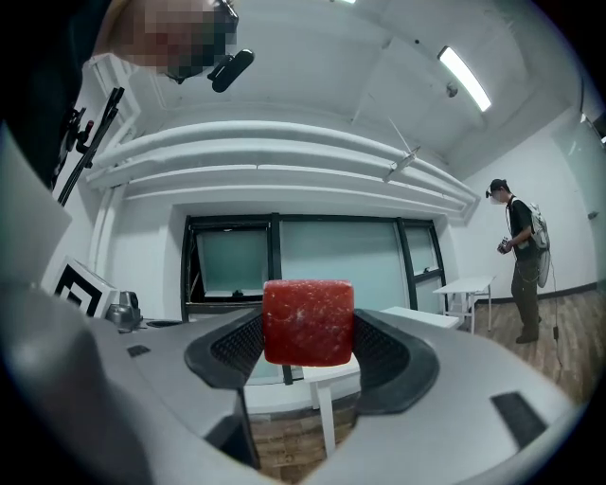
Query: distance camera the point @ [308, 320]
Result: 8.5 cm.
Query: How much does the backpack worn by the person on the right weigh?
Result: I can't tell how much the backpack weighs from a photo.
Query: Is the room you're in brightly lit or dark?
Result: Brightly lit
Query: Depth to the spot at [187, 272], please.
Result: 111.6 cm.
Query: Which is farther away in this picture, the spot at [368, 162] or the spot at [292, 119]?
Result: The spot at [292, 119].
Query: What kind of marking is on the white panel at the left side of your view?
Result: It has a bold black square-shaped marking, like a printed marker tag.
